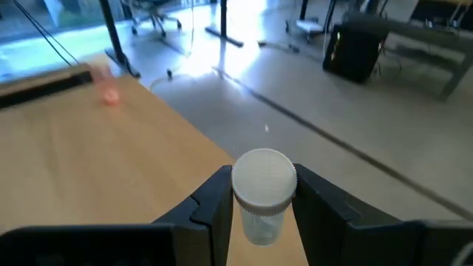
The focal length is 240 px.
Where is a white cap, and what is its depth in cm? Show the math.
Pixel: (263, 171)
Edges: (264, 148), (264, 215)
Size in the image = 215 − 148 = 67 px
Real size ≈ 2.6 cm
Distance = focal length × real size / size in the image = 240 × 2.6 / 67 = 9.3 cm
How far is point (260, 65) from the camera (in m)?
2.580
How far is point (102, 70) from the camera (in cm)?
29.3
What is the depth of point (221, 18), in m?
2.961
